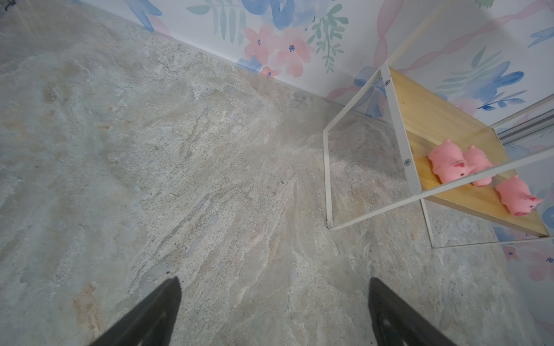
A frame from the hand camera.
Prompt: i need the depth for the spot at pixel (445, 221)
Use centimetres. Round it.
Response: approx. 49 cm

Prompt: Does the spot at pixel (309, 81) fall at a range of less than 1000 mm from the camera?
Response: yes

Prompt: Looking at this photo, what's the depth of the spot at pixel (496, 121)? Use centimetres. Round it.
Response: approx. 58 cm

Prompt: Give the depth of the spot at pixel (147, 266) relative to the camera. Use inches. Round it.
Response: approx. 9 in

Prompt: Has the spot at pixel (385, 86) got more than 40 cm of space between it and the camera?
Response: no

